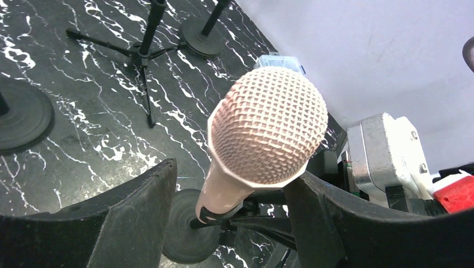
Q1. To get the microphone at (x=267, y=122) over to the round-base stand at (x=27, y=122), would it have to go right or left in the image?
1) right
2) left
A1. 2

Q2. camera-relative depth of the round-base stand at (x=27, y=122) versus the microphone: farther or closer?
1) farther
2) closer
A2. 1

